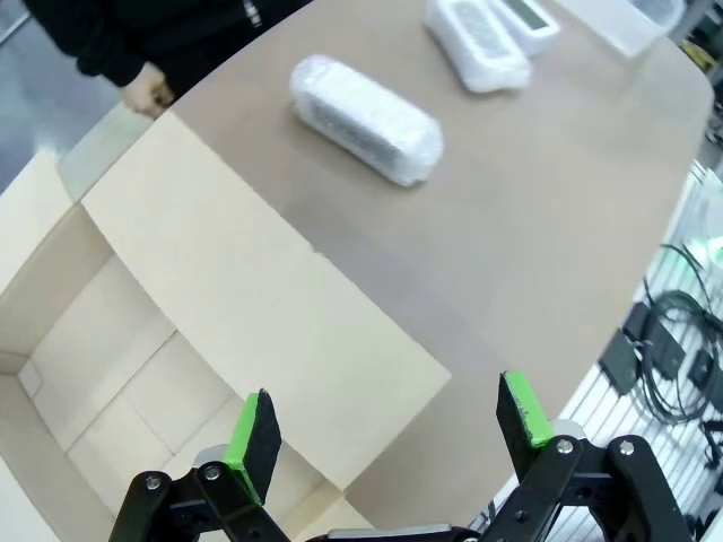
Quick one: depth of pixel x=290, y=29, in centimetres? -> Its depth is about 49.0 centimeters.
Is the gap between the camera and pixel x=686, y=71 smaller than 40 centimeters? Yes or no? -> No.
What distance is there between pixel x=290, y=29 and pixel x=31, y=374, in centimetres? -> Looks like 56.8 centimeters.
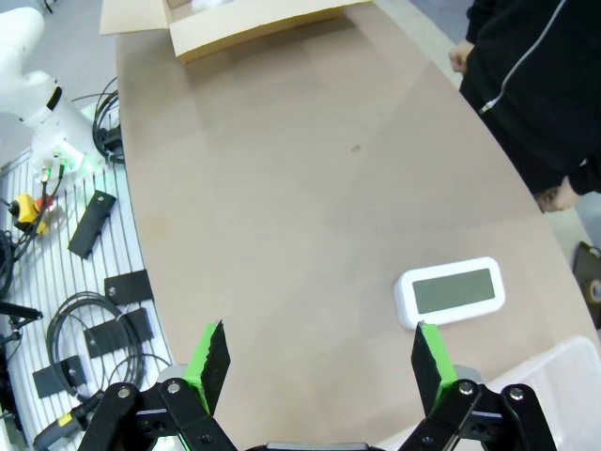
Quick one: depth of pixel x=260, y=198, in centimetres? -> Its depth is about 48.8 centimeters.
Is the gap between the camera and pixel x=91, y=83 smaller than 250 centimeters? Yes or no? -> Yes.
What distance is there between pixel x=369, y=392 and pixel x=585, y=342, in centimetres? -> Looks like 28.4 centimeters.
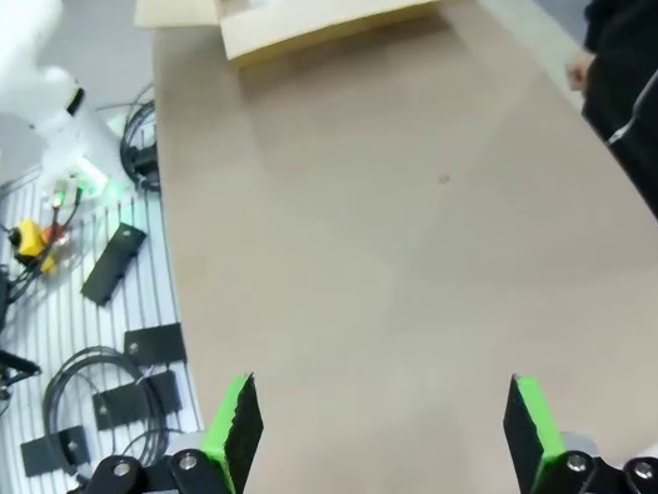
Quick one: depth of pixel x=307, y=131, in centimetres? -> Its depth is about 61.4 centimeters.
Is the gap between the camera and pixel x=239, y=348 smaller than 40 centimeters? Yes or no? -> No.
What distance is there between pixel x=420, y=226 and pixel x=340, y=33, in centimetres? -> Looks like 37.2 centimeters.
